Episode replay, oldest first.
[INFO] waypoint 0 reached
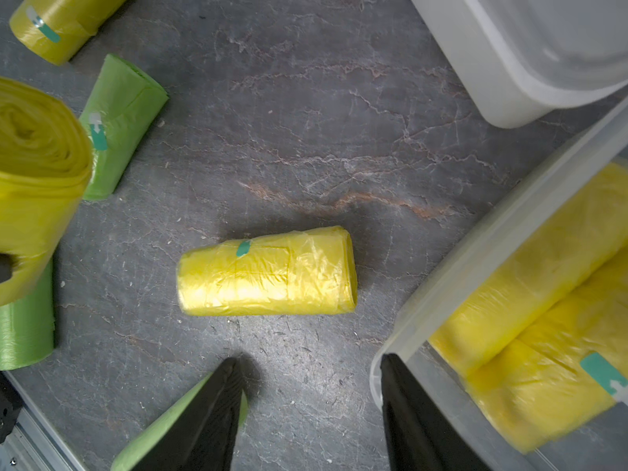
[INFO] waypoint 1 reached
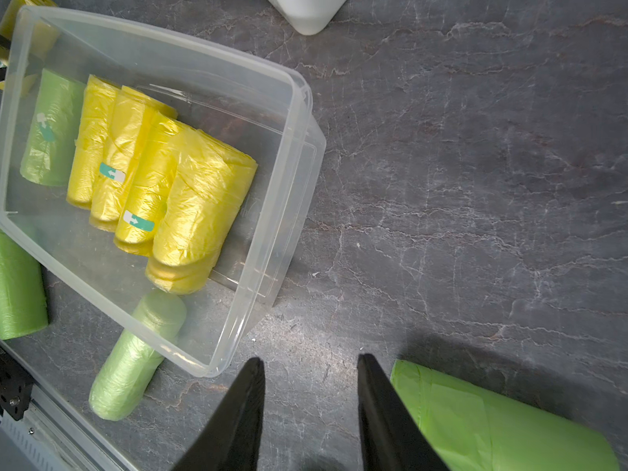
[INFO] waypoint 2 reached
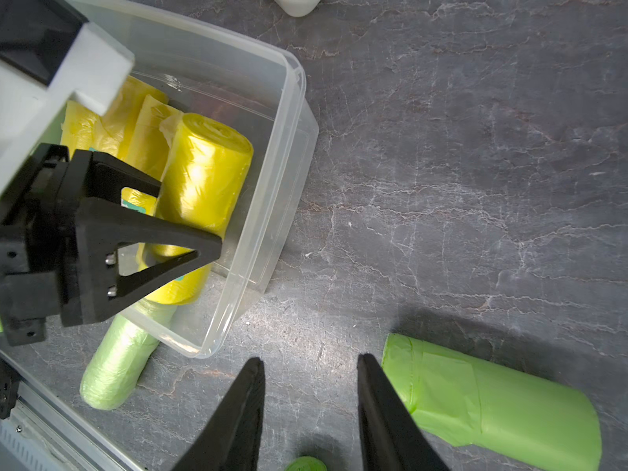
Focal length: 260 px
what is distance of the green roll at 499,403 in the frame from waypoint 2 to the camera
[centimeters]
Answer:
17.6 centimeters
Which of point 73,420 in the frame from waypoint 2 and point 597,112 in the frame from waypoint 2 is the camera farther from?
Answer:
Point 73,420 in the frame from waypoint 2
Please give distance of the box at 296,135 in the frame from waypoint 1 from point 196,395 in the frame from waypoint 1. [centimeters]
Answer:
29.7 centimeters
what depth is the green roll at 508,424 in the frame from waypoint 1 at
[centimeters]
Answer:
17.2 centimeters
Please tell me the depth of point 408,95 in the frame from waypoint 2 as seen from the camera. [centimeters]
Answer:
22.0 centimeters
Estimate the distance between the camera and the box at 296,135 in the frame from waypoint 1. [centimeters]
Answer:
15.7 centimeters
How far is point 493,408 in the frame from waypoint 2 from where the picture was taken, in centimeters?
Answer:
17.7 centimeters
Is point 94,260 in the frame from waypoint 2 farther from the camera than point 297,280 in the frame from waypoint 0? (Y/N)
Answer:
N
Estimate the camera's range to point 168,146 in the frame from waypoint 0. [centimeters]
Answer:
26.5 centimeters
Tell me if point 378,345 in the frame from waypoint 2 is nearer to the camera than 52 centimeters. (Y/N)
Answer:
Y
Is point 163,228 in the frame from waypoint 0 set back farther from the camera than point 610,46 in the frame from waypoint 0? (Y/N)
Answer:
Y
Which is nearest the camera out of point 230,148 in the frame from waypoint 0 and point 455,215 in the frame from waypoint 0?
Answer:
Point 455,215 in the frame from waypoint 0
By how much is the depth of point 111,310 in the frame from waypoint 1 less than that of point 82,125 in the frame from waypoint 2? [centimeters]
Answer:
5.9 centimeters
